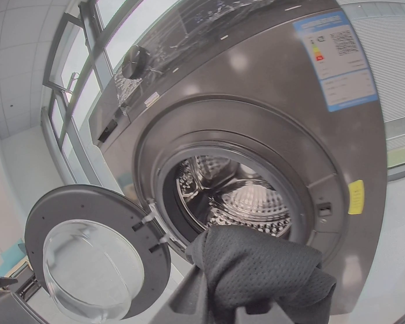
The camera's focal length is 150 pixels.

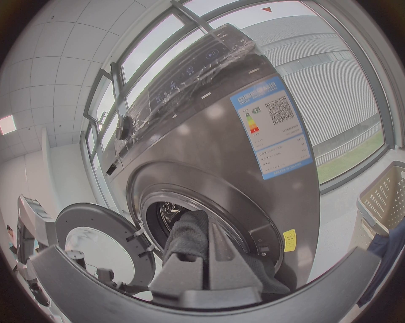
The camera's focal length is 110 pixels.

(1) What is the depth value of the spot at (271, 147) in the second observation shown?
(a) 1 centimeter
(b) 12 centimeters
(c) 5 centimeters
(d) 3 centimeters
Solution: (b) 12 centimeters
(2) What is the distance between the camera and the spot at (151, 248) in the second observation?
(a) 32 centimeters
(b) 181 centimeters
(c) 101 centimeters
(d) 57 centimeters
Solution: (a) 32 centimeters
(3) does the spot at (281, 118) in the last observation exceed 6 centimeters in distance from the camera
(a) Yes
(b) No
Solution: (a) Yes
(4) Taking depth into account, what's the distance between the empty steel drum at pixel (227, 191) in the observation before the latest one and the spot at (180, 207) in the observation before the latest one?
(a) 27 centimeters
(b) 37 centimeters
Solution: (a) 27 centimeters
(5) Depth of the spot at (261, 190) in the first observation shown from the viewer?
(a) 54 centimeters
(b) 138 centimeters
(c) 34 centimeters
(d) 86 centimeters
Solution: (a) 54 centimeters
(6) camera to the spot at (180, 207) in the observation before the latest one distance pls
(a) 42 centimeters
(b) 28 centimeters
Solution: (a) 42 centimeters
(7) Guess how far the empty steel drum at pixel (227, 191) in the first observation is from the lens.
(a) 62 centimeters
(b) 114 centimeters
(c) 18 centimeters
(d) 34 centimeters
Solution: (a) 62 centimeters
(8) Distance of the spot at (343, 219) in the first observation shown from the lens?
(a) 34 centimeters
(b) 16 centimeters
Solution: (b) 16 centimeters
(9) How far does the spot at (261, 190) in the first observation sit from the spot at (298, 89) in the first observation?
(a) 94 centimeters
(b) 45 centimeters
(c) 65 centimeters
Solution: (b) 45 centimeters
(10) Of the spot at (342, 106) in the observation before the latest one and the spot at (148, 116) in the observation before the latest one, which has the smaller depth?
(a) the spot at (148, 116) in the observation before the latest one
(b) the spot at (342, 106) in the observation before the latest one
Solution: (b) the spot at (342, 106) in the observation before the latest one
